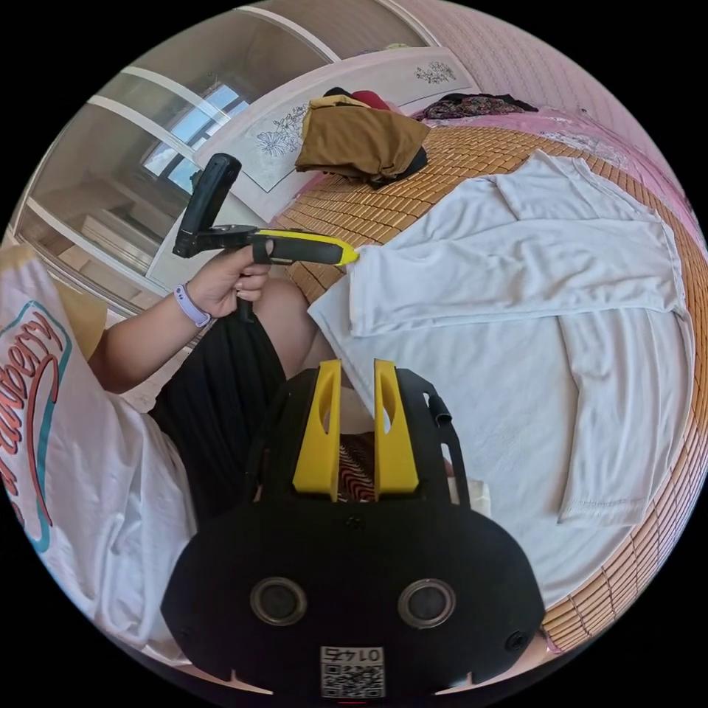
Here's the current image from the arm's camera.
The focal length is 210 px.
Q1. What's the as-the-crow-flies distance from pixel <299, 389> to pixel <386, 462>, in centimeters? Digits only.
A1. 5.1

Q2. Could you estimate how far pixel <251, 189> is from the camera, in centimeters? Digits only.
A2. 58.9

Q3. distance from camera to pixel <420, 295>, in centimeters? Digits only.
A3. 19.5

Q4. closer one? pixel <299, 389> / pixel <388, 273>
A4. pixel <299, 389>

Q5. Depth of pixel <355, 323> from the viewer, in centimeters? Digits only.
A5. 20.9

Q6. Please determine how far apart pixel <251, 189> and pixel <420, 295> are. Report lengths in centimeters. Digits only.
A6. 86.5

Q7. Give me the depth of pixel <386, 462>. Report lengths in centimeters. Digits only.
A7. 6.4

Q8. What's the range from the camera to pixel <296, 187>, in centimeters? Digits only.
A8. 65.3

